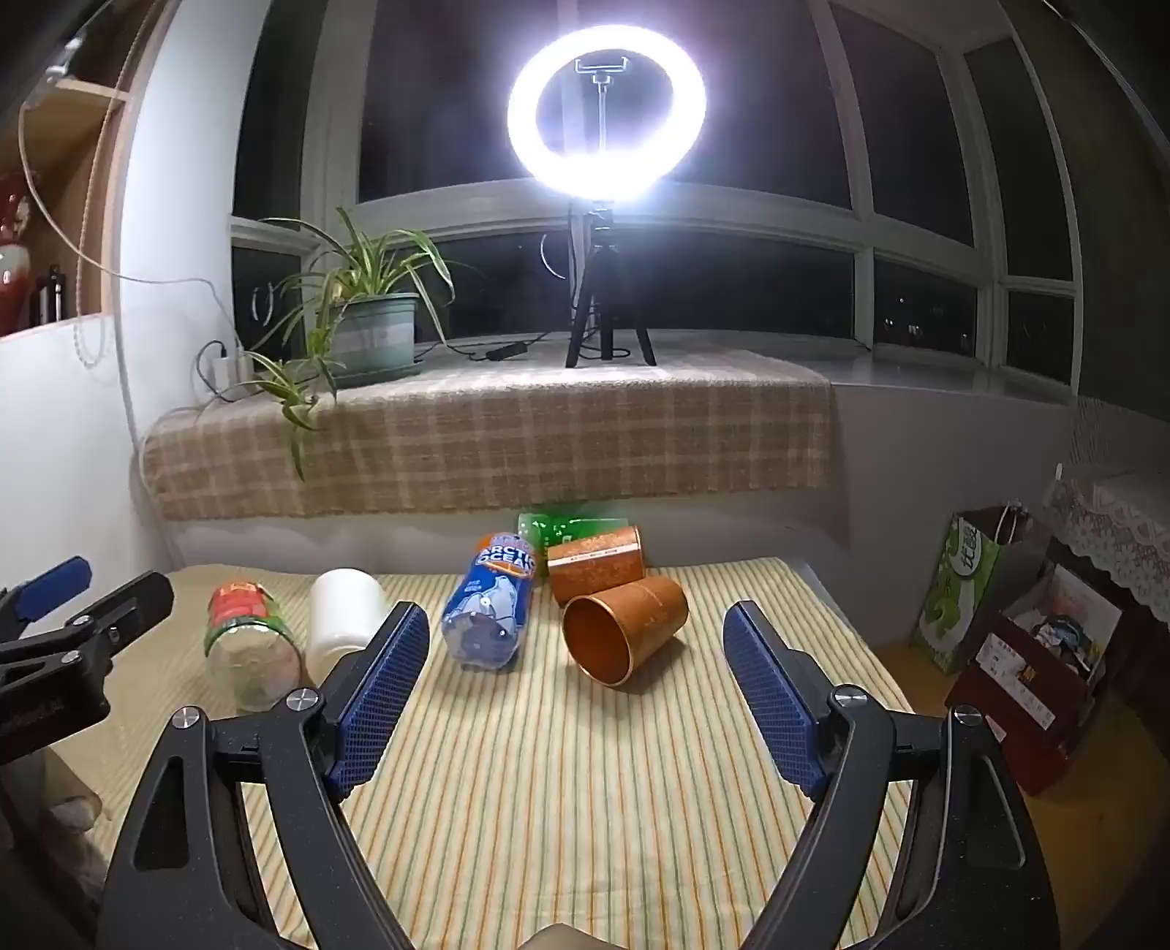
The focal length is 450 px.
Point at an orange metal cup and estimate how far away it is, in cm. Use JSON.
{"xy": [651, 612], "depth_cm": 32.0}
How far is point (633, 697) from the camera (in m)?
0.306
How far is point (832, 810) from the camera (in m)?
0.044
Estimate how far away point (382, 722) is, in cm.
7.9
